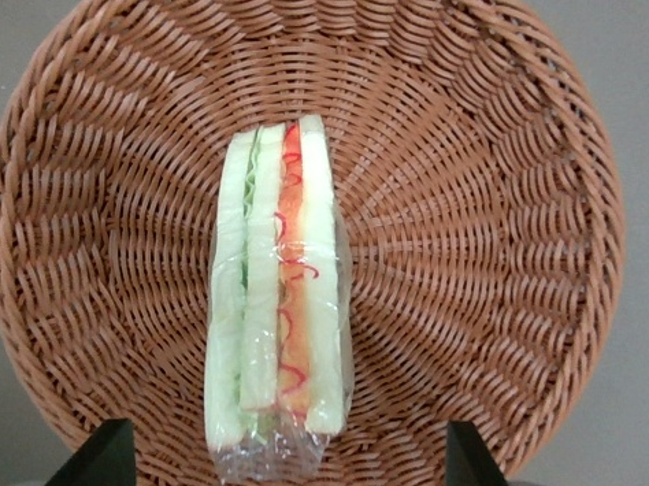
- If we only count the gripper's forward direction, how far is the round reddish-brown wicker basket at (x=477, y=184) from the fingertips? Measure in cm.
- 12.5cm
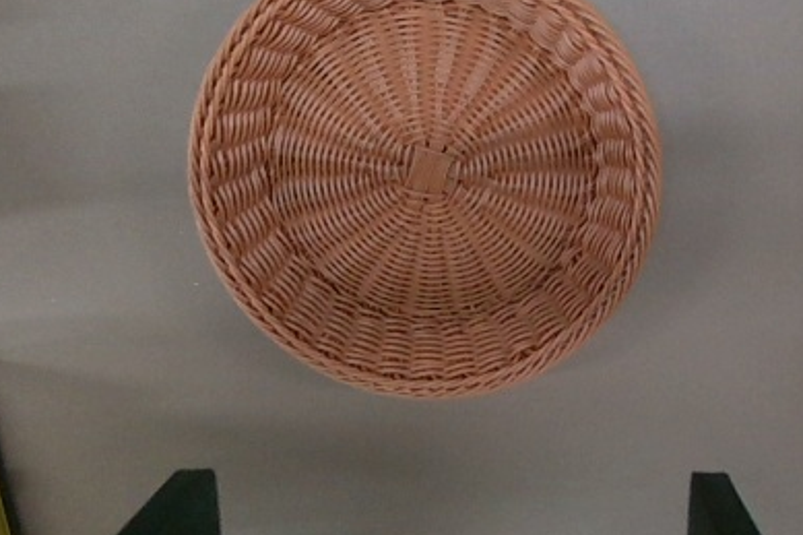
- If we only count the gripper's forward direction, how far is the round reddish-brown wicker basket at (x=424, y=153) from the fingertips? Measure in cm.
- 38.1cm
